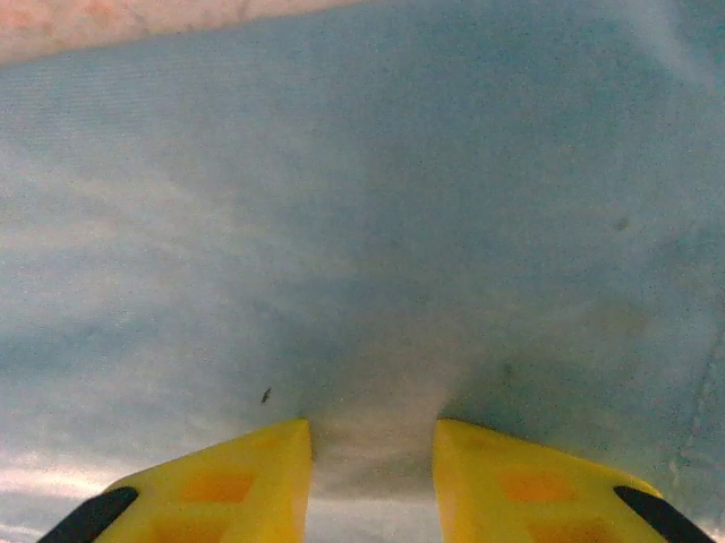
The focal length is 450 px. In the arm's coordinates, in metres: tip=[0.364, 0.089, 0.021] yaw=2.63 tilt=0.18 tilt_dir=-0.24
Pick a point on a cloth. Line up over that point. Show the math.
Cloth: pixel (397, 217)
Where the gripper would land: (377, 407)
Offset right in the image ≈ 0.003 m
Offset up in the image ≈ 0.048 m
Image right, in the arm's axes = (cos(yaw), sin(yaw)) = (cos(2.63), sin(2.63)) = (-0.872, 0.490)
Image up, in the arm's axes = (-sin(yaw), cos(yaw)) = (-0.490, -0.872)
Move = offset right * image right + offset up * image up = 0.003 * (-0.872, 0.490) + 0.048 * (-0.490, -0.872) = (-0.026, -0.040) m
New position = tip + move = (0.364, 0.089) + (-0.026, -0.040) = (0.338, 0.049) m
Length of the move = sqrt((-0.026)^2 + (-0.040)^2) = 0.048 m
Lined up before moving (within 0.02 m)? 0.048 >= 0.02, so no
